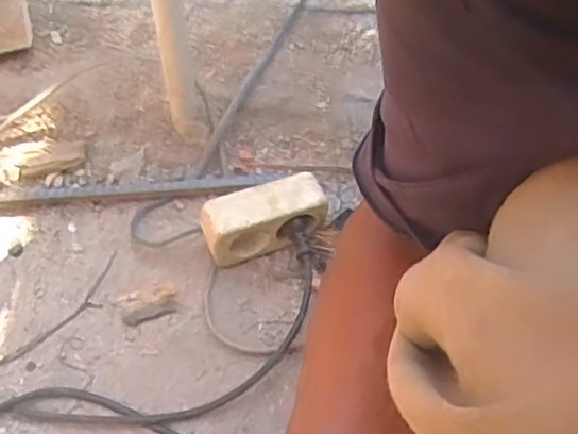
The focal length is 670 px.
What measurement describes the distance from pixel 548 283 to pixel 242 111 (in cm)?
52.4

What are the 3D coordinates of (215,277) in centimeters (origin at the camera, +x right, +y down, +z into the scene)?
(-6.5, 5.3, 58.9)

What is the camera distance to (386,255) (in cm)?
35.1

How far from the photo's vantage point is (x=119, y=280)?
1.918 feet

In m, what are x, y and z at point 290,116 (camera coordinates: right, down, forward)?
(0.001, -0.097, 0.644)

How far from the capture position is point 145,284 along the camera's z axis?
1.913 ft

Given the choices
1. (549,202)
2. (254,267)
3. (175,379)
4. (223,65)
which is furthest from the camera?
(223,65)

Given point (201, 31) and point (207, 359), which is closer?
point (207, 359)

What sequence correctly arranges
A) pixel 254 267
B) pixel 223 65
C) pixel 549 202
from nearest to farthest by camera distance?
pixel 549 202 < pixel 254 267 < pixel 223 65

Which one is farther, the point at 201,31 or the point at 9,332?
the point at 201,31

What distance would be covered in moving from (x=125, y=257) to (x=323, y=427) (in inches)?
12.36

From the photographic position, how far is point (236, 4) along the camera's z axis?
672mm

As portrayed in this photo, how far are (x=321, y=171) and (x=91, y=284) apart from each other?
0.236 m

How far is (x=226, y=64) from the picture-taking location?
65.2 centimetres

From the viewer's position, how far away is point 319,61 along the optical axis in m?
0.660

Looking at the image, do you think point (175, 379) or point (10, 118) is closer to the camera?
point (175, 379)

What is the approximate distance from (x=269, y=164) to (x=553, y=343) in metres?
0.517

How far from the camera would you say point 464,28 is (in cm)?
16.9

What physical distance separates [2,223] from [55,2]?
23.3 centimetres

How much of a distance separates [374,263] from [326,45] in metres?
0.367

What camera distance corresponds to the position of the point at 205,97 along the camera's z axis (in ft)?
2.079

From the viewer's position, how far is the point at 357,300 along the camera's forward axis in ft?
1.164

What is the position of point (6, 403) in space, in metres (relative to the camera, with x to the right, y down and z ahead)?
(-0.222, 0.146, 0.517)
